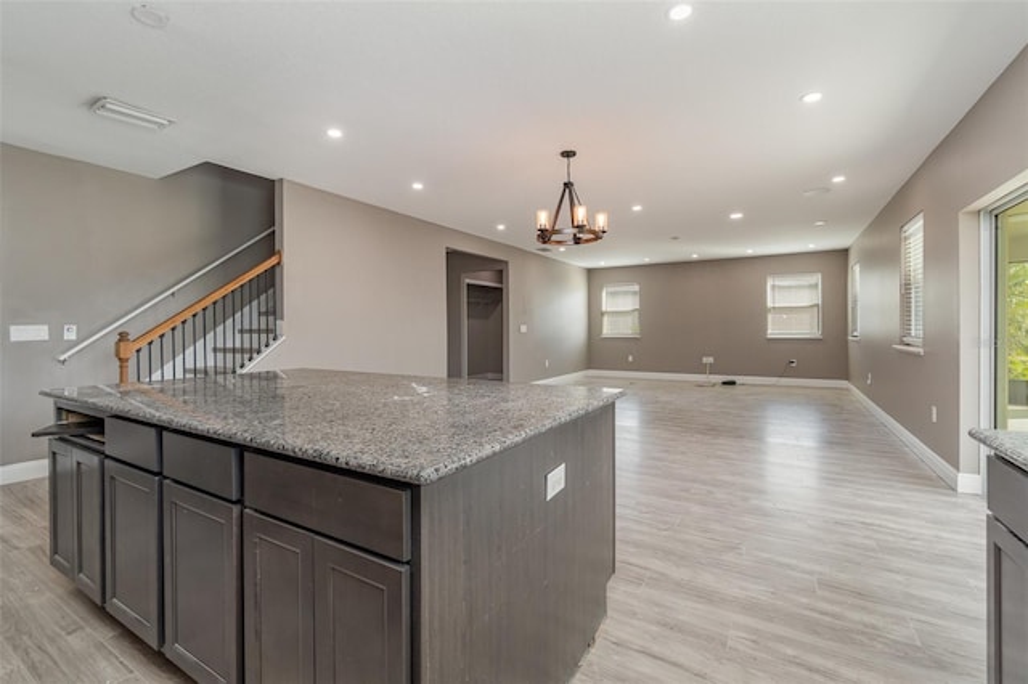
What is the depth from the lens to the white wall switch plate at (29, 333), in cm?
391.2
